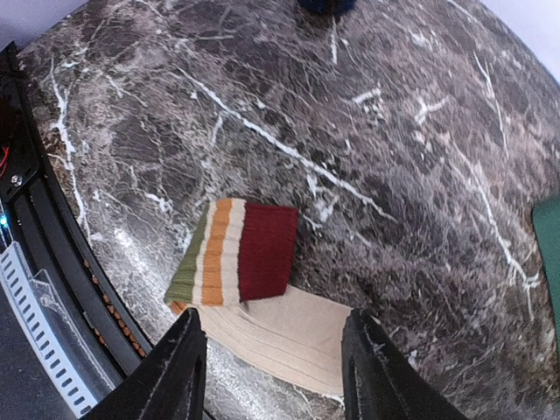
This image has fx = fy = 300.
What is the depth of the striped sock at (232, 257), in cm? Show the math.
Physical span ≈ 8.1 cm
Opposite edges: (224, 305), (242, 199)
Span in the image = √((242 − 224)² + (305 − 199)²) = 108 px
Depth = focal length × physical span / span in the image = 300 × 8.1 / 108 = 22.5 cm
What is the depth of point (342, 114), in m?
0.287
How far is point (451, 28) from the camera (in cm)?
33.1
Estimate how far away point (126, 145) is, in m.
0.275
